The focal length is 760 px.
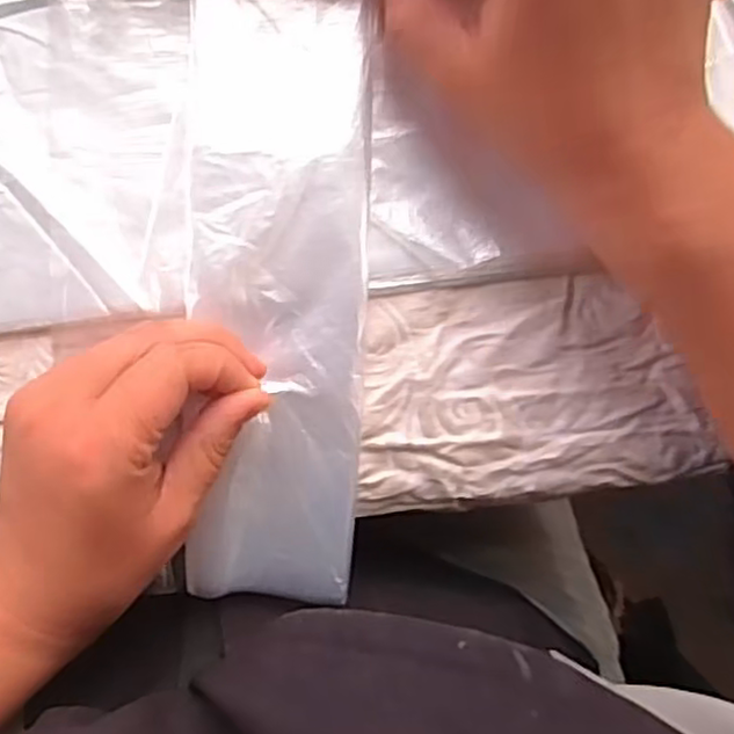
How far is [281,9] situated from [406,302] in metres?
0.116

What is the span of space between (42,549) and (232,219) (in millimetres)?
130

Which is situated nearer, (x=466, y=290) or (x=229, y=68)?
(x=229, y=68)

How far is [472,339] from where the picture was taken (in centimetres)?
29.7

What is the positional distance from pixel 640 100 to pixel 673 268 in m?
0.052

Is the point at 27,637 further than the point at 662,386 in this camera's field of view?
No

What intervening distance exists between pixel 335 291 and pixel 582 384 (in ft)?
0.320

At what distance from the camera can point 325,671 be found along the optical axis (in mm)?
164

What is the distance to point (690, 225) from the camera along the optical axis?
10.01 inches

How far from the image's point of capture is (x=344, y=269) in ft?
0.914

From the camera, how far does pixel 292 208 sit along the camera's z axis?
27.3cm

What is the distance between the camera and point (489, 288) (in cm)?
29.7

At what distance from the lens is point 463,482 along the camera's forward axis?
0.303m

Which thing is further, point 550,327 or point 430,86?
point 550,327

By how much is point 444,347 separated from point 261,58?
125 mm

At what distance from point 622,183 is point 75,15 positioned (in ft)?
0.636

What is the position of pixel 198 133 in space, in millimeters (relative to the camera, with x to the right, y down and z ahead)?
(-62, -86, 270)

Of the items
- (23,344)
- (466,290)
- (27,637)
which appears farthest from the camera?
(466,290)

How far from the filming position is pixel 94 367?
8.99 inches

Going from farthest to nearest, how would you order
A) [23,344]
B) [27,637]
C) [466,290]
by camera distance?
[466,290]
[23,344]
[27,637]

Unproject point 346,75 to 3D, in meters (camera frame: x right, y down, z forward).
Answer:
(-0.009, -0.105, 0.275)

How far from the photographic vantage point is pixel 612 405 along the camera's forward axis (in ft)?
1.013

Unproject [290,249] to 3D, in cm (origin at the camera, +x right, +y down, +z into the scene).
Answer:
(-2.9, -4.3, 27.5)
